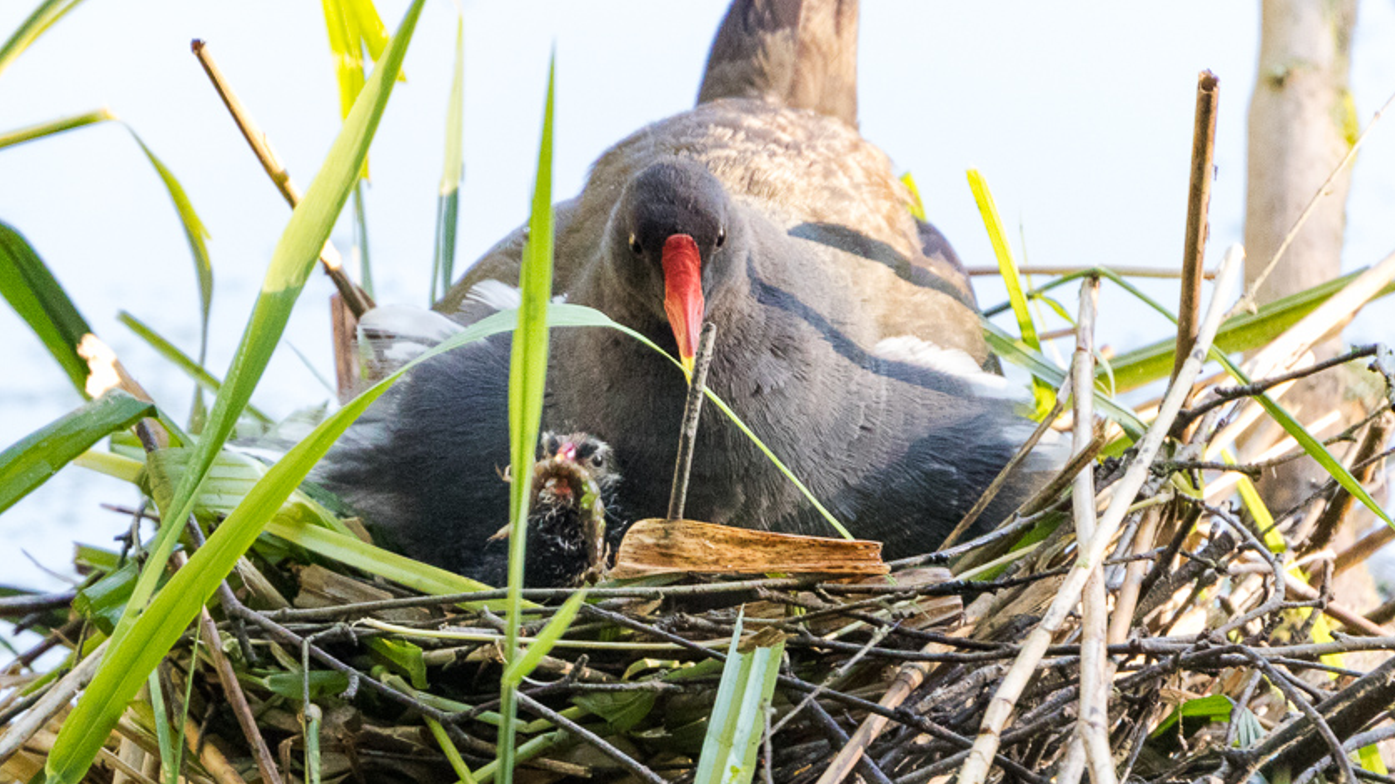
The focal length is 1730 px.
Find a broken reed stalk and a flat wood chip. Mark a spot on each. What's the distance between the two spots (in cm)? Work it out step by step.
Broken reed stalk: at (1197, 217), depth ≈ 38.1 cm
Flat wood chip: at (738, 551), depth ≈ 40.7 cm
Gap across the image ≈ 12.4 cm
Depth gap = 40.7 - 38.1 = 2.6 cm
Total distance = sqrt(gap across the image^2 + depth gap^2) = sqrt(12.4^2 + 2.6^2) = 12.7 cm
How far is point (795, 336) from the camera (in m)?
0.547
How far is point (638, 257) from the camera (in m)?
0.520
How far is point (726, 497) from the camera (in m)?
0.522
